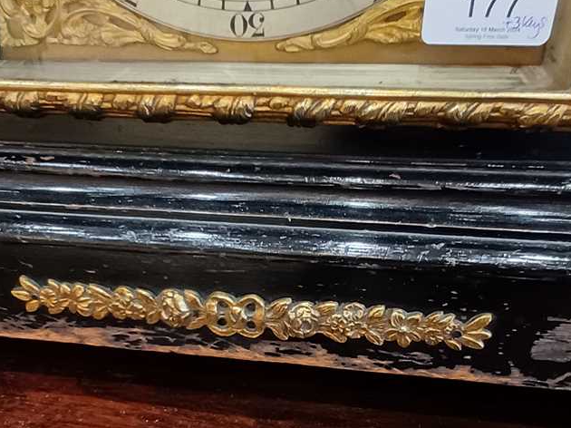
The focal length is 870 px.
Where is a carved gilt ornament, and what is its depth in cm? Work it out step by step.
Position in the image: (256, 313)
Edges: (11, 293), (488, 334)
Span in pixels = √((488 - 11)² + (334 - 293)²) = 479 px
Actual span ≈ 15.1 cm
Depth = focal length × actual span / span in pixels = 870 × 15.1 / 479 = 27.4 cm
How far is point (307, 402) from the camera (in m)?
0.315
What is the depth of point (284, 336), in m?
0.278
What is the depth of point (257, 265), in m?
0.267
